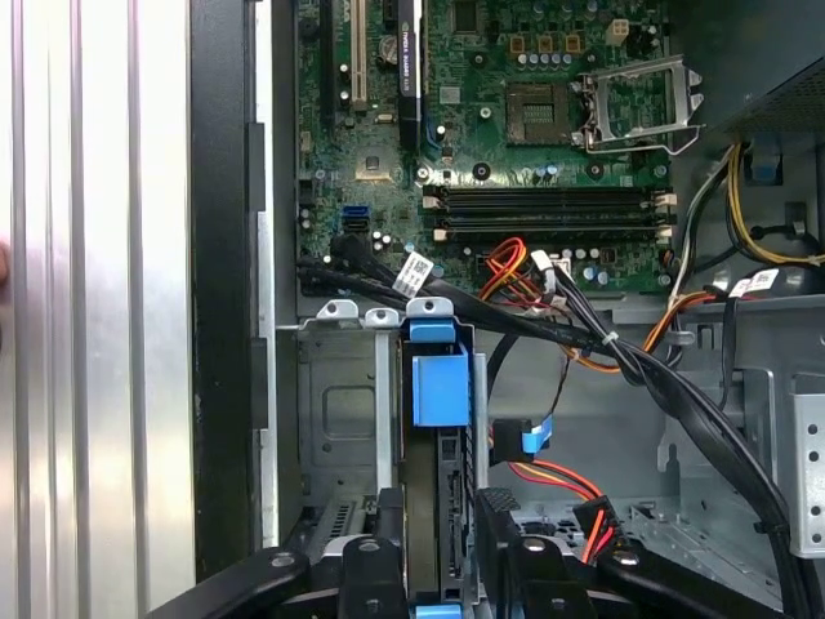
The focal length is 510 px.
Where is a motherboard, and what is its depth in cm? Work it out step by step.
Pixel: (516, 116)
Edge pixels: (299, 146), (654, 146)
Apparent size = 654 - 299 = 355 px
Real size ~ 22.5 cm
Depth = focal length * real size / apparent size = 510 * 22.5 / 355 = 32.3 cm
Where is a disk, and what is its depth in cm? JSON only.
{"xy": [433, 497], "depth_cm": 19.4}
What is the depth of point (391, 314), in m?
0.19
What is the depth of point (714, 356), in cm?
28.8
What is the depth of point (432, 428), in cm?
19.4
